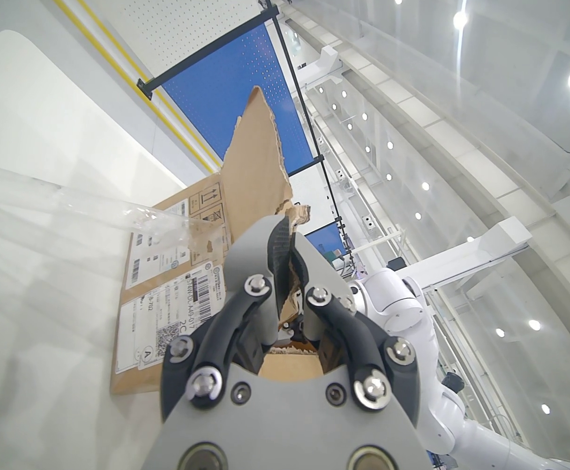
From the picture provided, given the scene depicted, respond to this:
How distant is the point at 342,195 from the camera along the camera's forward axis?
891.0 cm

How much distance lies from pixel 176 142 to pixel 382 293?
84.02 inches

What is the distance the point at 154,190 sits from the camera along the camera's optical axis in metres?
0.420

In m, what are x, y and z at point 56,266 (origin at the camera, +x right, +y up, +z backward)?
(-0.236, -0.032, -0.220)

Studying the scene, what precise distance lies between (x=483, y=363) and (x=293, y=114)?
30.194ft

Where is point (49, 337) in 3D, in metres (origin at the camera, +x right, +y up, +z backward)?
(-0.216, -0.094, -0.191)

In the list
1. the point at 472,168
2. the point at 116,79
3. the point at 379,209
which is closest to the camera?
the point at 116,79

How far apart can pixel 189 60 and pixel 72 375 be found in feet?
7.218

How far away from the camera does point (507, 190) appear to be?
593.5 cm

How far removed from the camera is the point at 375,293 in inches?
15.43

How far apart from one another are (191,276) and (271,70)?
217.3cm

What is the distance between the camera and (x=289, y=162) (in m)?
2.670

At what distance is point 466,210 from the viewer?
7.014 metres

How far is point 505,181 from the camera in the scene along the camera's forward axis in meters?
6.033

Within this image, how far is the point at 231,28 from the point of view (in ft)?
5.230

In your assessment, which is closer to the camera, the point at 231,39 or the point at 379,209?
the point at 231,39

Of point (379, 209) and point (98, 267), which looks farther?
point (379, 209)
